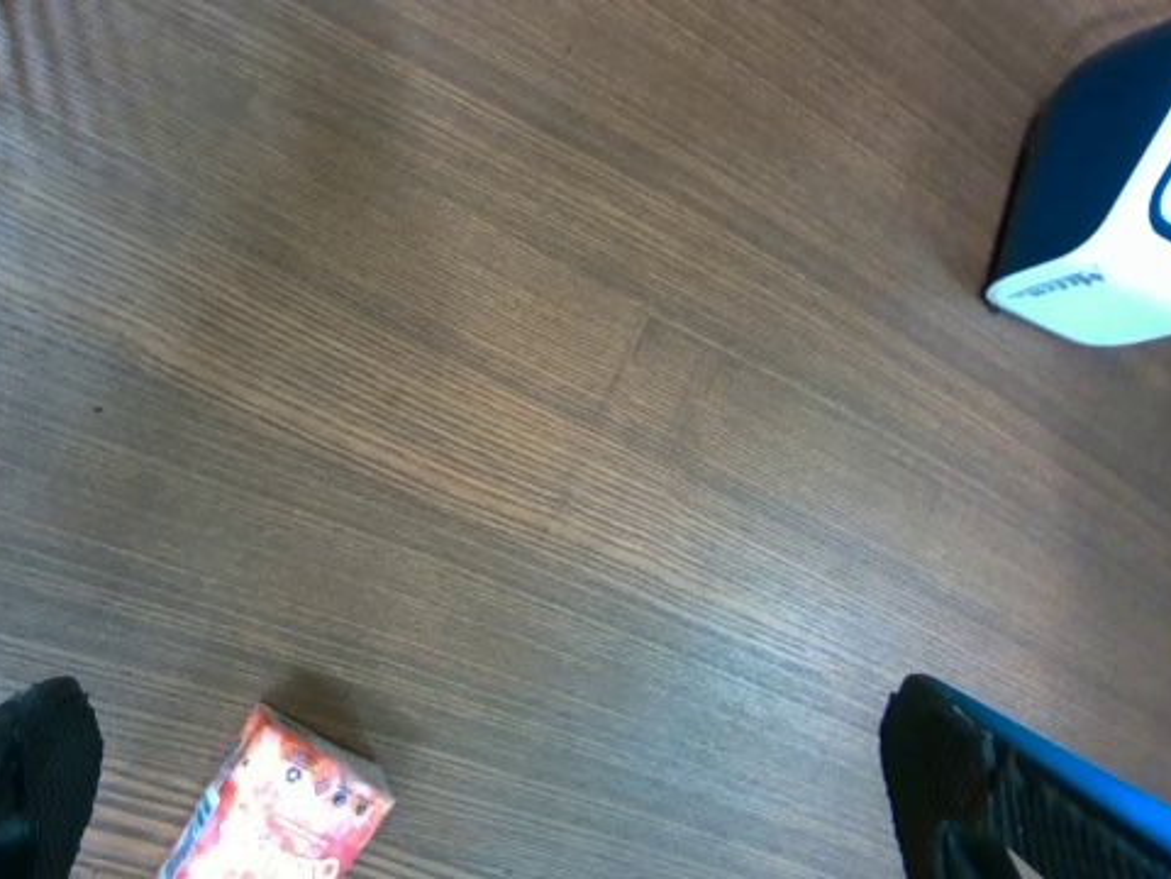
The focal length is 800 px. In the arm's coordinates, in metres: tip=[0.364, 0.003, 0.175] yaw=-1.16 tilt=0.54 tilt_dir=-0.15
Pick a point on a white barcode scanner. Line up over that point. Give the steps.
White barcode scanner: at (1135, 242)
Where the gripper would land: (324, 533)
Error right in the picture ≈ 0.306 m
Error up in the picture ≈ 0.114 m
Picture right, in the arm's axes = (cos(yaw), sin(yaw)) = (cos(-1.16), sin(-1.16)) = (0.399, -0.917)
Picture up, in the arm's axes = (-sin(yaw), cos(yaw)) = (0.917, 0.399)
Move = error right × picture right + error up × picture up = 0.306 × (0.399, -0.917) + 0.114 × (0.917, 0.399) = (0.227, -0.235) m
Goal = tip + move = (0.364, 0.003) + (0.227, -0.235) = (0.591, -0.232) m
Distance to move = √(0.227² + (-0.235)²) = 0.327 m
Lined up already (within 0.02 m)? 0.327 ≥ 0.02, so no
